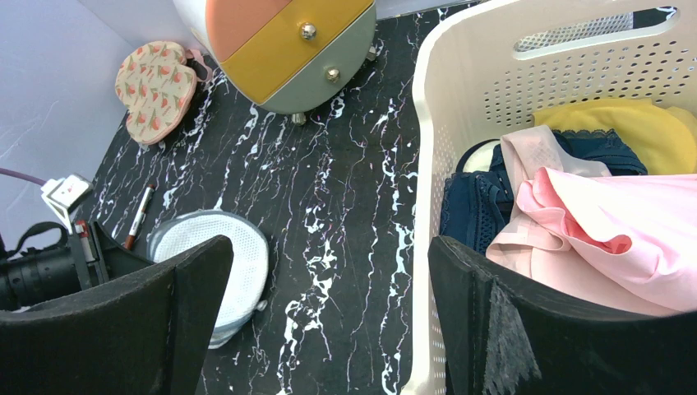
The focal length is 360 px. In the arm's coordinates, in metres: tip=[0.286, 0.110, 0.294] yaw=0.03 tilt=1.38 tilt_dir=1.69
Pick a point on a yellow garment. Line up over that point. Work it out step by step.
Yellow garment: at (657, 131)
Going straight down, the gripper lands at: (443, 329)
Error right in the picture ≈ 0.220 m
Error up in the picture ≈ 0.145 m
Picture right, in the arm's axes = (cos(yaw), sin(yaw)) = (cos(0.03), sin(0.03)) = (1.000, 0.030)
Picture up, in the arm's axes = (-sin(yaw), cos(yaw)) = (-0.030, 1.000)
Move = error right × picture right + error up × picture up = 0.220 × (1.000, 0.030) + 0.145 × (-0.030, 1.000) = (0.216, 0.152) m
Target = tip + move = (0.286, 0.110) + (0.216, 0.152) = (0.502, 0.262) m
Distance to move = √(0.216² + 0.152²) = 0.264 m
Lined up already (within 0.02 m)? 0.264 ≥ 0.02, so no
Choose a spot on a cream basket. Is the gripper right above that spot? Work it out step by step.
Cream basket: at (485, 84)
Going straight down, the gripper lands at: (443, 329)
Error right in the picture ≈ 0.088 m
Error up in the picture ≈ 0.205 m
Picture right, in the arm's axes = (cos(yaw), sin(yaw)) = (cos(0.03), sin(0.03)) = (1.000, 0.030)
Picture up, in the arm's axes = (-sin(yaw), cos(yaw)) = (-0.030, 1.000)
Move = error right × picture right + error up × picture up = 0.088 × (1.000, 0.030) + 0.205 × (-0.030, 1.000) = (0.082, 0.208) m
Target = tip + move = (0.286, 0.110) + (0.082, 0.208) = (0.368, 0.318) m
Distance to move = √(0.082² + 0.208²) = 0.224 m
Lined up (within 0.02 m)? 0.224 ≥ 0.02, so no
